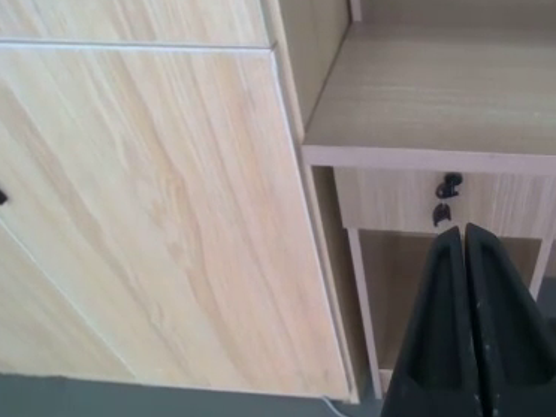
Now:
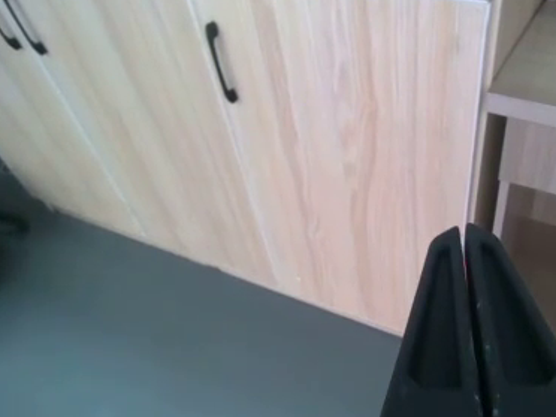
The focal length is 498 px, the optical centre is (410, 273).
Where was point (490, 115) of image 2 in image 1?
[314, 167]
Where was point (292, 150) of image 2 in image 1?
[99, 242]
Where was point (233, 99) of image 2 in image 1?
[1, 200]
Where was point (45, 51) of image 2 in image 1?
out of view
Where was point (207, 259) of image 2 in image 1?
[42, 372]
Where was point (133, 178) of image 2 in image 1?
out of view
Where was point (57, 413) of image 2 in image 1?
out of view
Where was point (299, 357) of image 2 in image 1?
out of view
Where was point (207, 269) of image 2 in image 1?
[48, 380]
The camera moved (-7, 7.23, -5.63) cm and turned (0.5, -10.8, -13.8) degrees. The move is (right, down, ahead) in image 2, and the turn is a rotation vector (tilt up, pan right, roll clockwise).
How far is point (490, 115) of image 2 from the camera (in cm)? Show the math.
Match in image 1: (314, 167)
Lens distortion: small
Corrected for the turn = (314, 167) rotated by (-0.5, 10.8, 13.8) degrees = (435, 165)
Shift in x = 435 - 490 = -55 px
Pixels from centre = 435 - 410 = 25 px
Depth = (focal length * move right - pixels from centre * move ahead) / shift = (498 * (-7) - 25 * (-5.63)) / (-55) = (-3486 - (-140.75)) / (-55) = -3345.25 / (-55) = 60.8 cm
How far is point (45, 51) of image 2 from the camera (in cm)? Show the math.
Match in image 1: out of view, so can't triangulate
Depth by eye ≈ 79.3 cm
